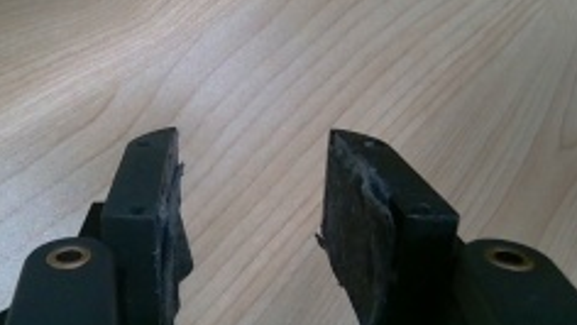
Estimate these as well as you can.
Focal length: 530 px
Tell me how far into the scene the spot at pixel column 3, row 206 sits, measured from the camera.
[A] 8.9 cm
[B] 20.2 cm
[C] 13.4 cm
C

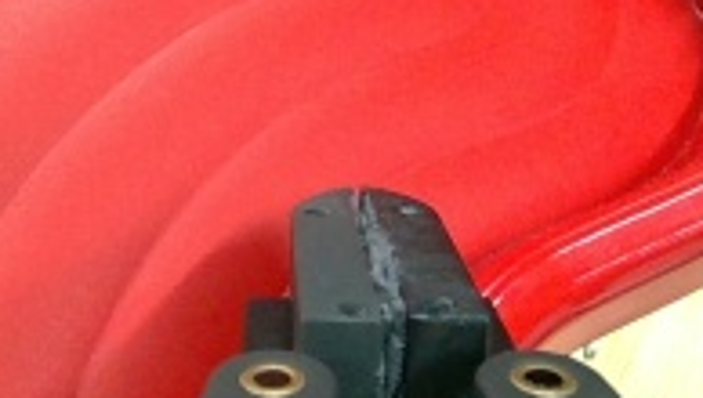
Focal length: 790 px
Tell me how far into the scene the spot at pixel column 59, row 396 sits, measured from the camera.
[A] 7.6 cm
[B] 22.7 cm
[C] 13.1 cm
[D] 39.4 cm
C

